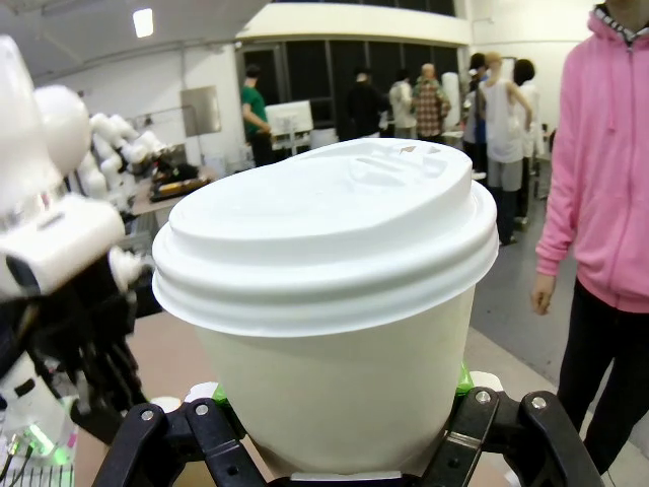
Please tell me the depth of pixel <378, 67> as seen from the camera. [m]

6.48 metres

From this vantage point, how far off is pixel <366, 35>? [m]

6.08 metres

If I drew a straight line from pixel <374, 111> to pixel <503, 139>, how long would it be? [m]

1.87 metres

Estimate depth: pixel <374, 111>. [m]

4.21 metres

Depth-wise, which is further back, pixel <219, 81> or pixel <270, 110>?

pixel <219, 81>

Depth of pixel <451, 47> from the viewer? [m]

6.85 metres

